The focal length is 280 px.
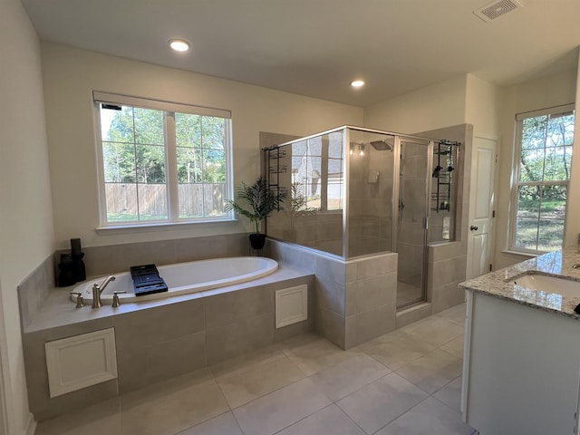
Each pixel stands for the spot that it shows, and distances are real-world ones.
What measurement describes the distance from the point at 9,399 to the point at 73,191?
5.73 ft

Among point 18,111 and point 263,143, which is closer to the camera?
point 18,111

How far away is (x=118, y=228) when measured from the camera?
277cm

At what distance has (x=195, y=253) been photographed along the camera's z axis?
125 inches

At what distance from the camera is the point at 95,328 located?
1803mm

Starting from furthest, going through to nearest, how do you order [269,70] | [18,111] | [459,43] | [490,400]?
1. [269,70]
2. [459,43]
3. [18,111]
4. [490,400]

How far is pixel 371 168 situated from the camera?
3.06 meters

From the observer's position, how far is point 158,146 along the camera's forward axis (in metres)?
3.00

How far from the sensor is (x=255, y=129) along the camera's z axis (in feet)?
11.3

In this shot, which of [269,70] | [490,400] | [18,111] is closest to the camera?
[490,400]

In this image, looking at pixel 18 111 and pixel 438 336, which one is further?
pixel 438 336

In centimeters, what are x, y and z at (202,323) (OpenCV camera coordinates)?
(-67, 80, 215)

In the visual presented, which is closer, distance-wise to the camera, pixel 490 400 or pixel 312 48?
pixel 490 400

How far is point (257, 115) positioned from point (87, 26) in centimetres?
174

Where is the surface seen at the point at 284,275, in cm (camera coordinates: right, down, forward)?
(-6, 55, 267)

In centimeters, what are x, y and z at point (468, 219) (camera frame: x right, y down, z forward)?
(212, 3, 334)

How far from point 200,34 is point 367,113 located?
2.81 meters

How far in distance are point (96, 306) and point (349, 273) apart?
1905 millimetres

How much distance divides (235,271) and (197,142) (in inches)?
60.1

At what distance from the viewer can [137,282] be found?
239cm

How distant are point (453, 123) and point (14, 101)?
3.88 metres

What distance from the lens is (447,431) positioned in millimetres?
1562

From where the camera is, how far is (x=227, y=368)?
7.06 ft
